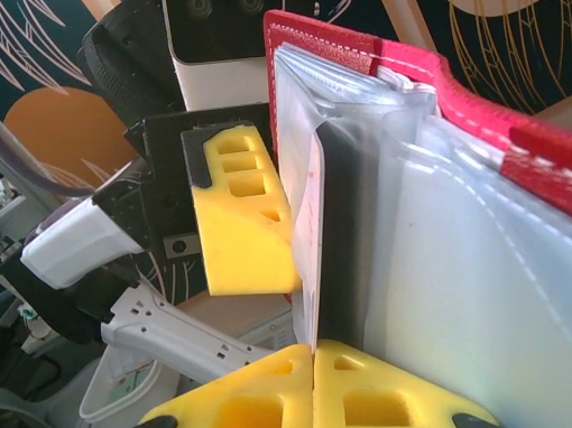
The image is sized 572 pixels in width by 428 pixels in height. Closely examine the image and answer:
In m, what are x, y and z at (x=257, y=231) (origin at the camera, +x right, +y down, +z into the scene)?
(-0.007, 0.004, 0.116)

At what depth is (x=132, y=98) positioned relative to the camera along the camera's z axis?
234 millimetres

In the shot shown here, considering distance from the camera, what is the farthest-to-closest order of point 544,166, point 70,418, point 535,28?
point 70,418 > point 535,28 > point 544,166

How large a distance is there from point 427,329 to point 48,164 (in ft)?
2.407

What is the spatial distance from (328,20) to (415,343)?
60.7 centimetres

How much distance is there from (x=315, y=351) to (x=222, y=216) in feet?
0.164

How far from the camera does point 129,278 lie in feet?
1.593

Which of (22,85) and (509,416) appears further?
(22,85)

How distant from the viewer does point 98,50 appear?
224mm

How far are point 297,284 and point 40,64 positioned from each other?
0.653 m

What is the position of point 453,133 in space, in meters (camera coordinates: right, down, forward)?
(0.023, -0.011, 0.061)

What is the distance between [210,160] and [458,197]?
0.298 ft

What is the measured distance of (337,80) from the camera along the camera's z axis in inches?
3.36

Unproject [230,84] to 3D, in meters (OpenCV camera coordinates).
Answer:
(-0.022, -0.051, 0.172)

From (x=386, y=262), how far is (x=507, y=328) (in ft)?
0.083

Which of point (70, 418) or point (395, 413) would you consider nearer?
point (395, 413)

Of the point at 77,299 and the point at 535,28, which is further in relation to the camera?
the point at 535,28

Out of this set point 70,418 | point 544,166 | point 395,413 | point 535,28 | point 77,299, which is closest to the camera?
point 544,166

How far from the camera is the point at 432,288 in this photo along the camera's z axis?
0.238ft

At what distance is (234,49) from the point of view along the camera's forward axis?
163 mm

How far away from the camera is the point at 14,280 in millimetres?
427

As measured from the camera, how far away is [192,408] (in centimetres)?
6.7

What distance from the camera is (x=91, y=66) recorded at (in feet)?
0.768
